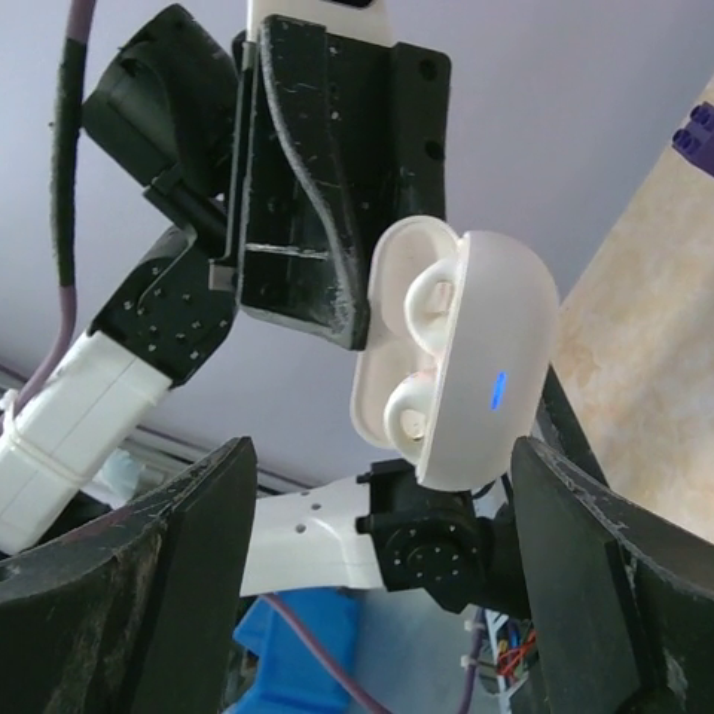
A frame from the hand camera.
[request] Would moving the gripper 4.4 centimeters in its pointing direction leave it still before the white charging case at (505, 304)?
[reply] Nope
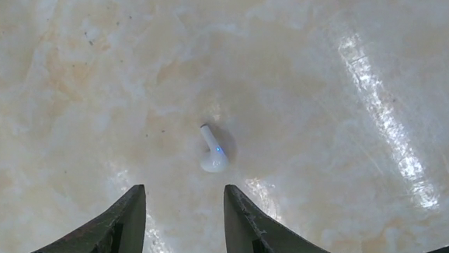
[request] Would moving the gripper 3 centimeters in its pointing direction leave it still before the small white earbud at (214, 163)?
[reply] Yep
